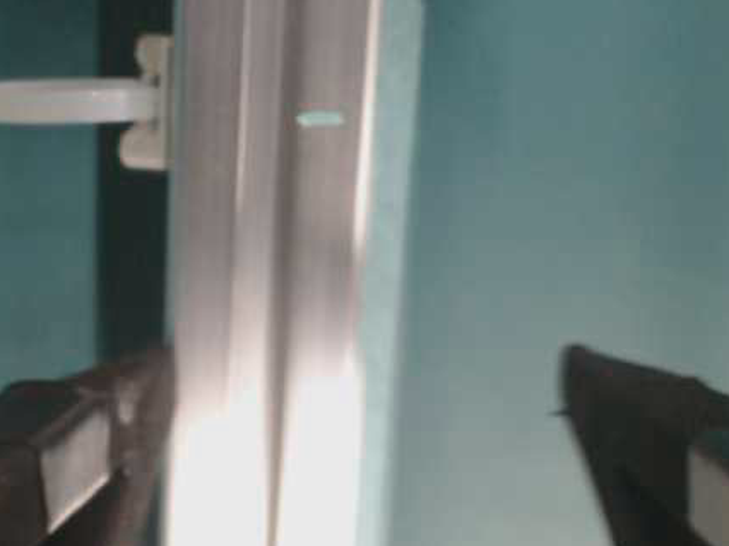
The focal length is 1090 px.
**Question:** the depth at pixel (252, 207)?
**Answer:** About 16.7 cm

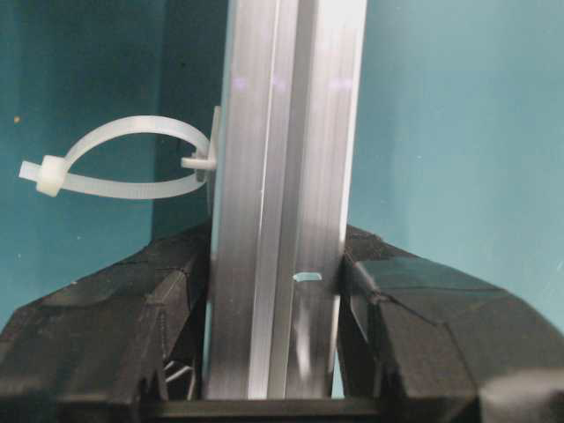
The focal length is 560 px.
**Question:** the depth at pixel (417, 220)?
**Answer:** About 18.4 cm

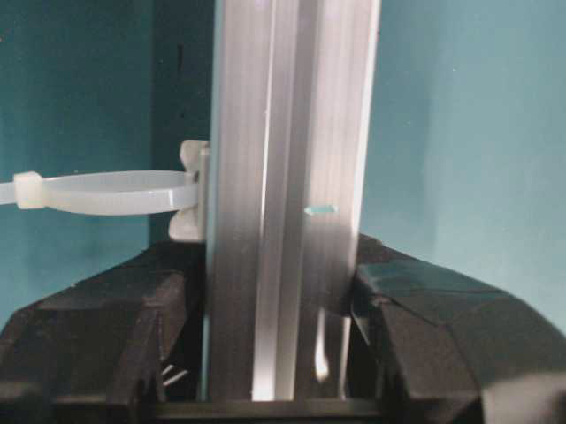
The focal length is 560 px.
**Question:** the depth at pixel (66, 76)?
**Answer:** About 15.8 cm

